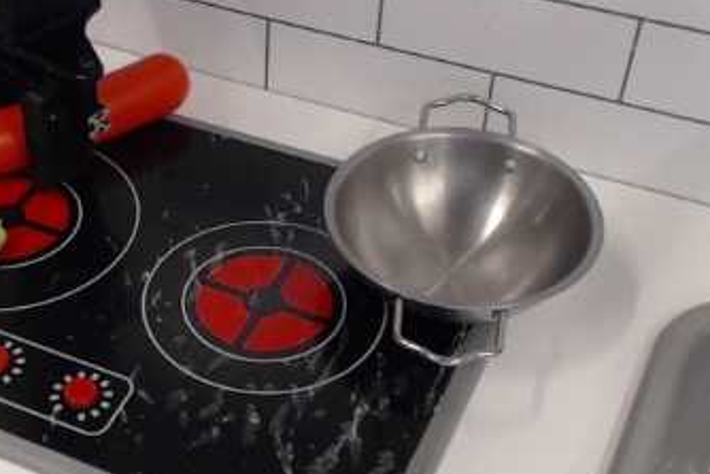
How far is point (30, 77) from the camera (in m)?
0.512
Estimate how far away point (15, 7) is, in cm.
48.7
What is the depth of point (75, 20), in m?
0.504
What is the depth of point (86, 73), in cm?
48.0
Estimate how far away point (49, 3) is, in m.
0.498
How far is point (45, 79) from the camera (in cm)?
50.8
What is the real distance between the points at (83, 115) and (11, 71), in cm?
4.5
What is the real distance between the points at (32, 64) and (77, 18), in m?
0.027
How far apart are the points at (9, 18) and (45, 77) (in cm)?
3.0
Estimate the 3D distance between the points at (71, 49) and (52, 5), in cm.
2.4
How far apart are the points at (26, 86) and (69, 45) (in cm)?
3.5
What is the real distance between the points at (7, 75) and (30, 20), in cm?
3.6
